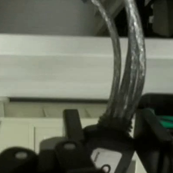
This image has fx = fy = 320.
Where along the depth axis is point (18, 37), counting from the camera?
=> 28.5 centimetres
Of the two, the hub at (107, 158) and point (15, 52), which one is farther back?
=> point (15, 52)
Please give distance of point (15, 52) from the hub at (107, 158).
=> 15.6 centimetres
Which object, point (69, 165) or point (87, 77), has more distance to the camera?
=> point (87, 77)
Less than 20 centimetres from the camera: is that where point (87, 68) is? (Y/N)
=> N
What is the distance between the camera and point (93, 63)?
=> 31.0 centimetres
Give me the direct distance from point (87, 77) to point (93, 63).
=> 4.3 centimetres
